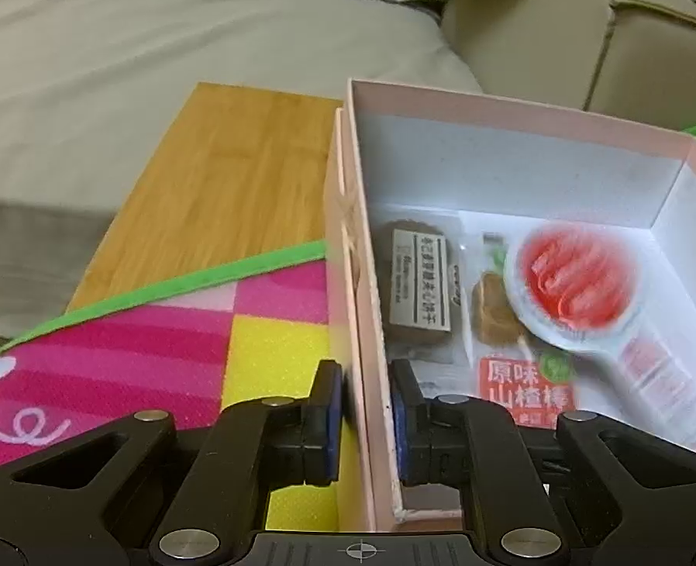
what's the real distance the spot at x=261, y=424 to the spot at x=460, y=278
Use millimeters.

171 mm.

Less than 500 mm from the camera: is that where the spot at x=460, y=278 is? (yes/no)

Yes.

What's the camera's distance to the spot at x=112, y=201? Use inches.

16.6 in.

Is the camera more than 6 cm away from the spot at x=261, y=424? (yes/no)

Yes.

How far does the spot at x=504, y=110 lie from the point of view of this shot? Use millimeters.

248 mm.

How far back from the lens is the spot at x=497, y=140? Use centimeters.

25.8 cm.

